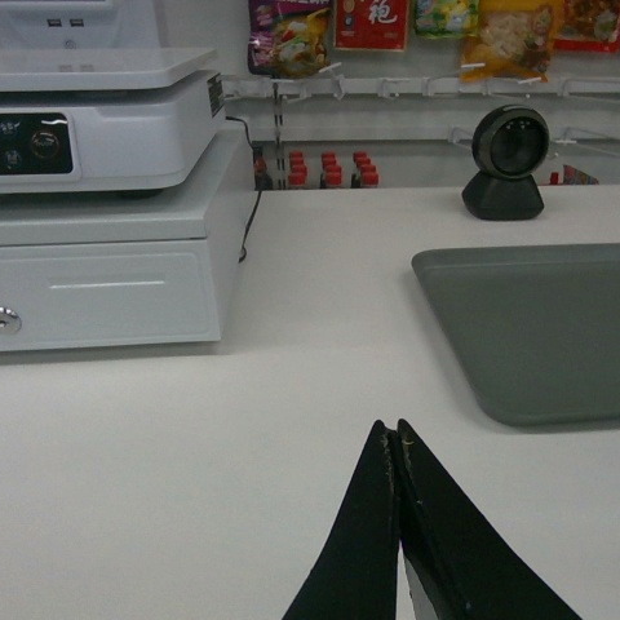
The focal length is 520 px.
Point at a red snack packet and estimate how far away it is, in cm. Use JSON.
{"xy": [368, 22], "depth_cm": 107.0}
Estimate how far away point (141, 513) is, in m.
0.273
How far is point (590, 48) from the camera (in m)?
1.110
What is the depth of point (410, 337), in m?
0.426
